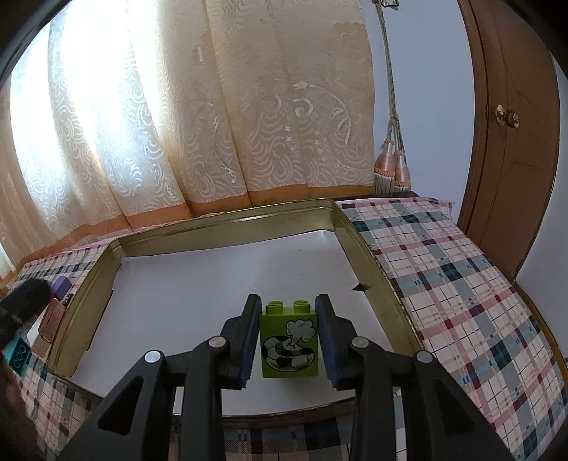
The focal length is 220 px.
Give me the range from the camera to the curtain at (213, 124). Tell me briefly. I'd estimate 0.255 metres.
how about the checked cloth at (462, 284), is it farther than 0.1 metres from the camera Yep
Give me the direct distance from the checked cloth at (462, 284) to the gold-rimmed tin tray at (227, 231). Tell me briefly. It comes to 0.267 metres.
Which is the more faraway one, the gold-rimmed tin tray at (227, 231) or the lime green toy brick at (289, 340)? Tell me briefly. It would be the gold-rimmed tin tray.
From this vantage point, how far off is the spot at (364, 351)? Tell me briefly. 0.070 metres or so.
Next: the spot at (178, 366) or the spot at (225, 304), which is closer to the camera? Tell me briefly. Pretty sure it's the spot at (178, 366).
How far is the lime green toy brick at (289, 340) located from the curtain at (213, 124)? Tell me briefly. Just about 0.281 metres.
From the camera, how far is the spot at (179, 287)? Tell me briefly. It's about 0.207 metres away.
